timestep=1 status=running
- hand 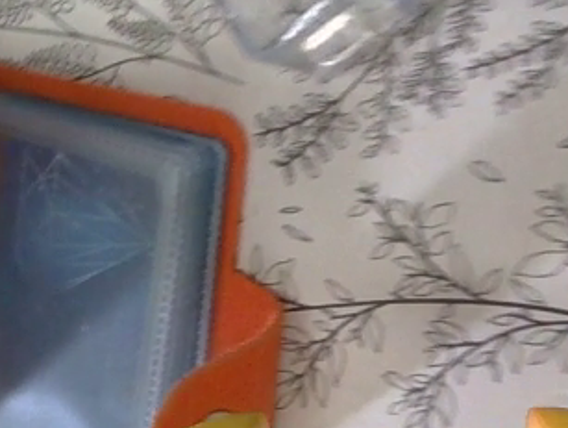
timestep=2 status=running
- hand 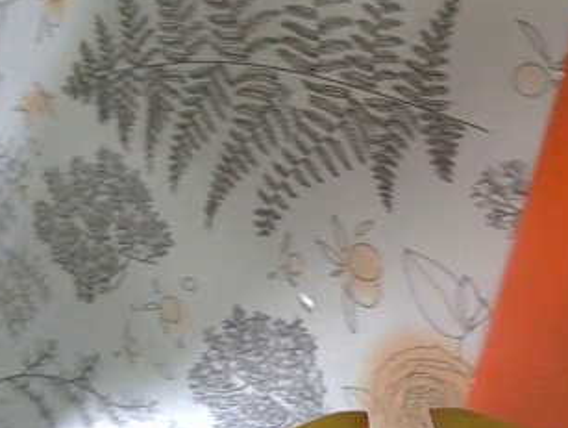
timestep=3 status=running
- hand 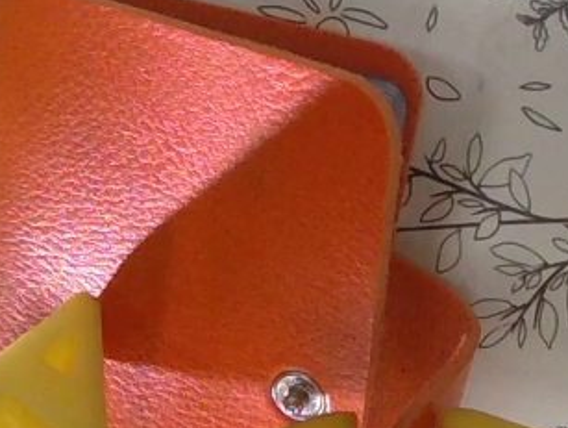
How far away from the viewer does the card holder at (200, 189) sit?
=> Somewhere near 10.1 cm.
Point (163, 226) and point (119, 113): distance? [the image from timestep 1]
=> Close to 2.5 cm.
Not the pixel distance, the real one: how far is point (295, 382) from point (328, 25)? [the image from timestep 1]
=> I'd say 6.8 cm.
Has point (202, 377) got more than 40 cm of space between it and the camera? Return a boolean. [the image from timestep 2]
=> false
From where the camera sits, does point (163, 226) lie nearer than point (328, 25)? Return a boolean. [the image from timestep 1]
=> false
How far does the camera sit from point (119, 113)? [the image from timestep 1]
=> Close to 14.9 cm.
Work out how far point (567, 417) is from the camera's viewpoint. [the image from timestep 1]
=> Somewhere near 8.3 cm.
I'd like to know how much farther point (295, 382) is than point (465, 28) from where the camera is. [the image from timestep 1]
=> Around 2.8 cm deeper.
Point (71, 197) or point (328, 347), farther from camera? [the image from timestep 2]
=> I think point (71, 197).
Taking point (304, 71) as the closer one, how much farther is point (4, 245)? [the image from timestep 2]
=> It's 11.0 cm farther away.
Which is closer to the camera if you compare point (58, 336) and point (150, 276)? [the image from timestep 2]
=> The nearer one is point (150, 276).
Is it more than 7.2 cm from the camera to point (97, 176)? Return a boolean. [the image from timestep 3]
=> true
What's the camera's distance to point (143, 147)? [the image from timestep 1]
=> Somewhere near 14.6 cm.
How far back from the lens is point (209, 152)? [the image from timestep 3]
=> Around 9.8 cm.
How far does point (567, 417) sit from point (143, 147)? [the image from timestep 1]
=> Best guess: 9.5 cm.
